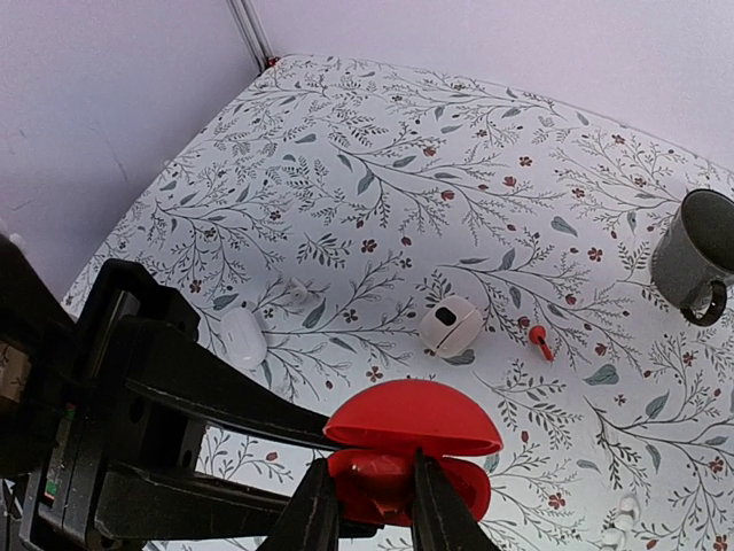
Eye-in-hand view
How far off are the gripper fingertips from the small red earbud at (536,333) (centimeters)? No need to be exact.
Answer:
26
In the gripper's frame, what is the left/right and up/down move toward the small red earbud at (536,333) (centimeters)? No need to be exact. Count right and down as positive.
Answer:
[15, 9]
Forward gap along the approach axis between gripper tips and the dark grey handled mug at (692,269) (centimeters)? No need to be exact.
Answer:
17
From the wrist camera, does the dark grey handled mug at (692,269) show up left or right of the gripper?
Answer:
right
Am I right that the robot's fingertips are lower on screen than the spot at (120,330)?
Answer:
yes
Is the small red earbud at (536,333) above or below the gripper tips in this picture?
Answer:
above
